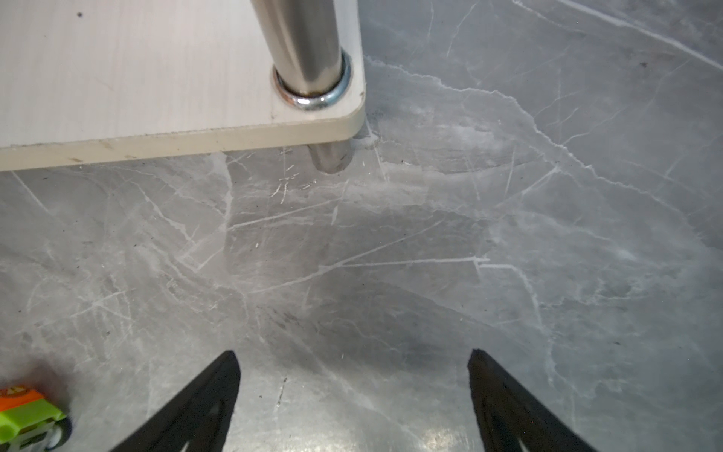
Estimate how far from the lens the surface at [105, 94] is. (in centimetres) 10 centimetres
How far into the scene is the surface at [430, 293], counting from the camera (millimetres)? 145 millimetres
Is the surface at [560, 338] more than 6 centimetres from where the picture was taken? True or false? true
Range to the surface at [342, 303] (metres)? 0.15 metres
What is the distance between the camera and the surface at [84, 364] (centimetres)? 14 centimetres
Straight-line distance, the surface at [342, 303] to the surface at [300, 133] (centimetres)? 9 centimetres
